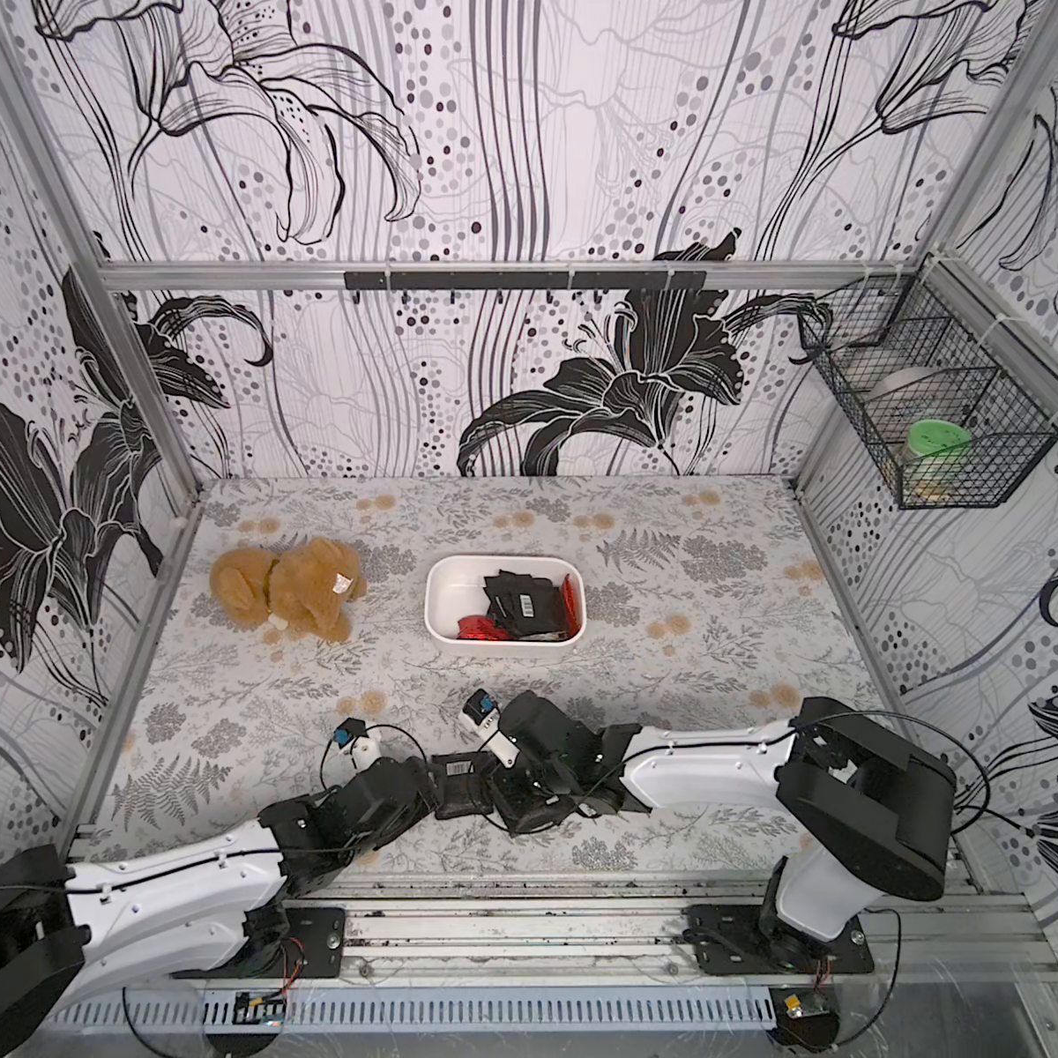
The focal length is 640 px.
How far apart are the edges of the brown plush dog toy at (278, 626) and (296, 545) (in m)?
0.133
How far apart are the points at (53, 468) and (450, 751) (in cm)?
66.3
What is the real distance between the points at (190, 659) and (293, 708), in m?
0.191
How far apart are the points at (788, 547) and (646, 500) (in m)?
0.258
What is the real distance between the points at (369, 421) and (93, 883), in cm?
85.0
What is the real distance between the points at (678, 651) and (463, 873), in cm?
45.9
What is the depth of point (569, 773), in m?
0.678
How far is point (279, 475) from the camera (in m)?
1.258
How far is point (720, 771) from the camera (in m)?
0.533
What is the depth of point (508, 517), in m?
1.189
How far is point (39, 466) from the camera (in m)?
0.835
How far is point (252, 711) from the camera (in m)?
0.947
